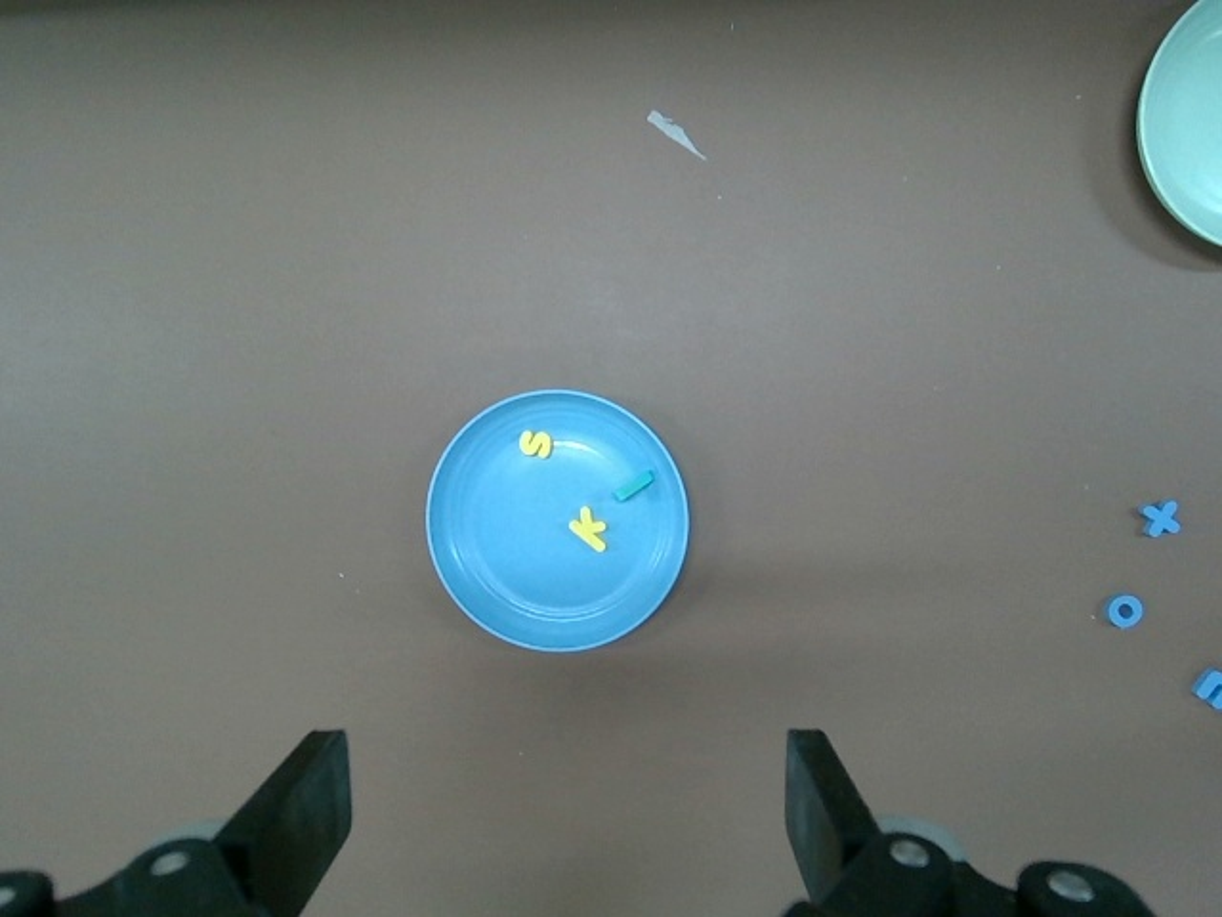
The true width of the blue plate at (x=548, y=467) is 198 millimeters.
